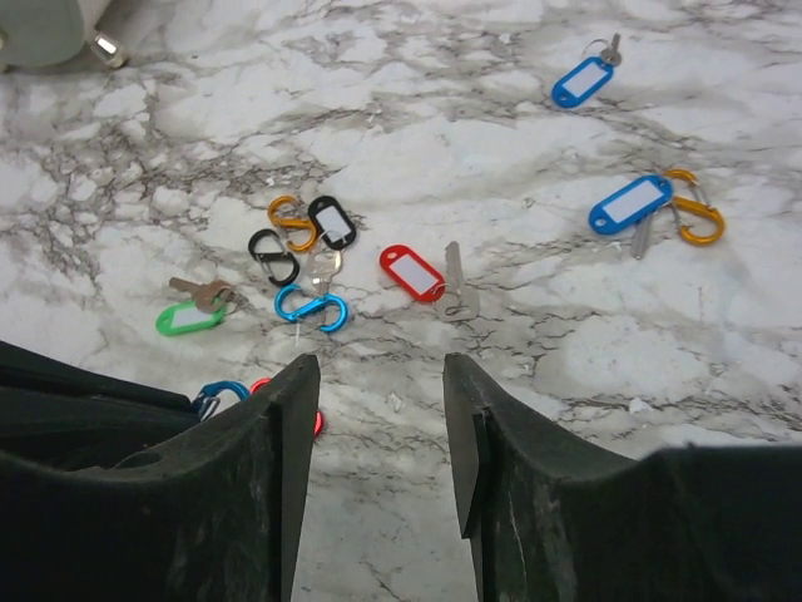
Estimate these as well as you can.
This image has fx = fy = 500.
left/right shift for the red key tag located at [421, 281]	Right: 1.9 centimetres.
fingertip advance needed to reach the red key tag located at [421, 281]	11.5 centimetres.
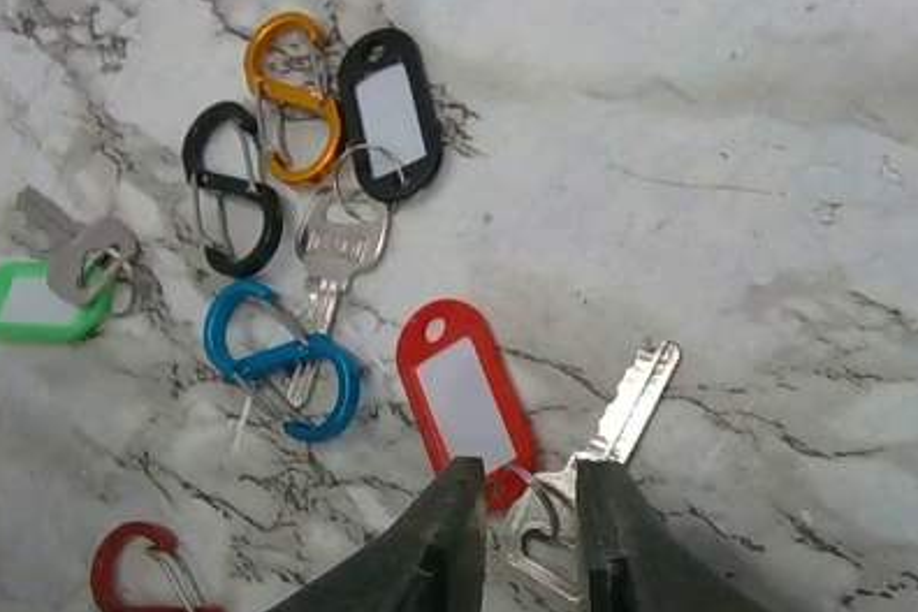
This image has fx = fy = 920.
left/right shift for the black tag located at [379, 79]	Left: 3.8 centimetres.
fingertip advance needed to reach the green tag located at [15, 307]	8.9 centimetres.
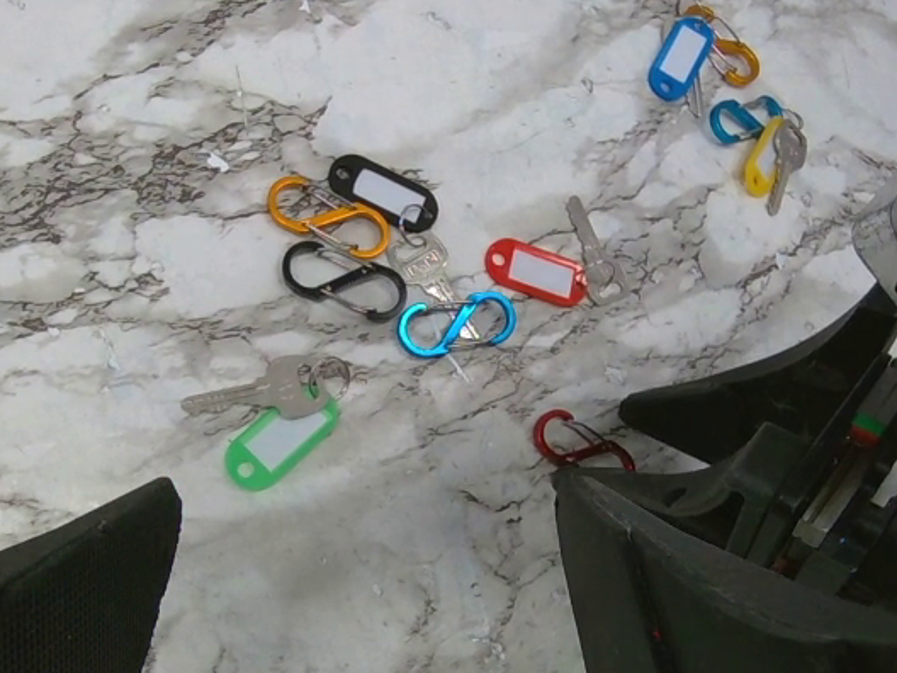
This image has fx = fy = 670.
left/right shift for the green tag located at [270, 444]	Left: 4.0 centimetres.
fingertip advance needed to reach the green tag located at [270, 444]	6.9 centimetres.
